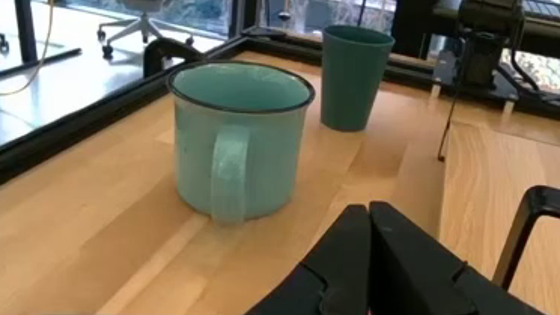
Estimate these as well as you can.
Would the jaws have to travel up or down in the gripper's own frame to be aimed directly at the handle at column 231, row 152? For pointing at the handle at column 231, row 152, the required vertical shift in the gripper's own frame is down.
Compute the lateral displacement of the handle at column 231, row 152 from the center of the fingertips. Around 7.3 cm to the left.
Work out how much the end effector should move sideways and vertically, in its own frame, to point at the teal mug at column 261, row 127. You'd move 5.4 cm to the left and 5.2 cm down.
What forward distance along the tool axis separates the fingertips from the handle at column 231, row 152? 20.7 cm ahead.
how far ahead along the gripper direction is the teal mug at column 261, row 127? Roughly 22.6 cm ahead of the tips.
